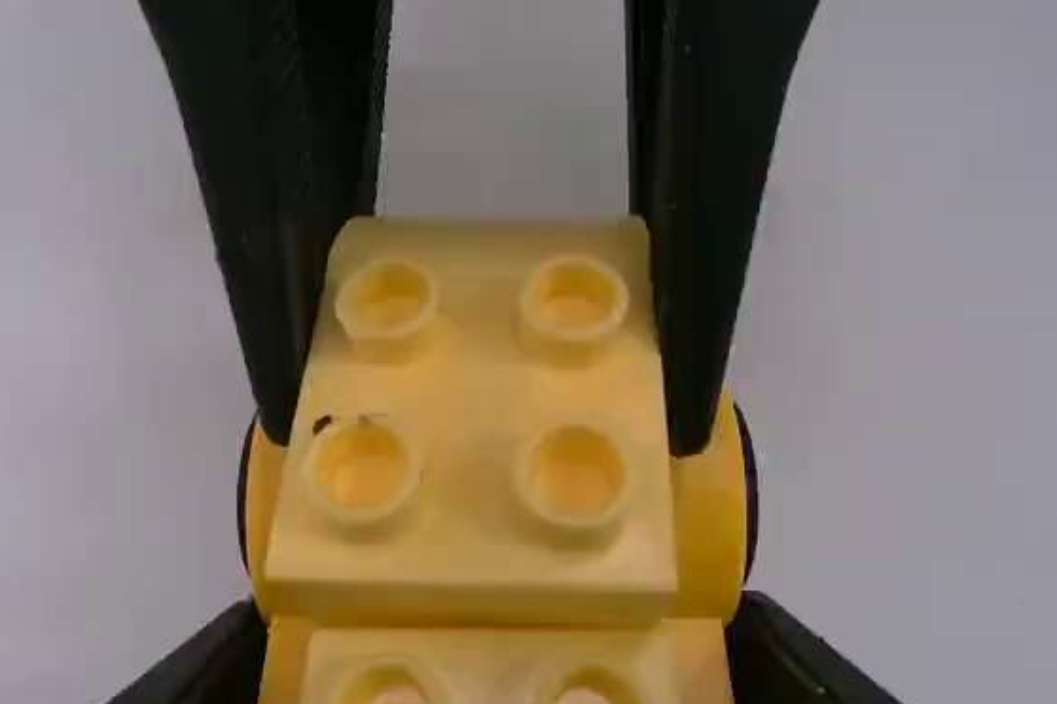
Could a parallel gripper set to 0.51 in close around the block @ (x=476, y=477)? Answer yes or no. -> no
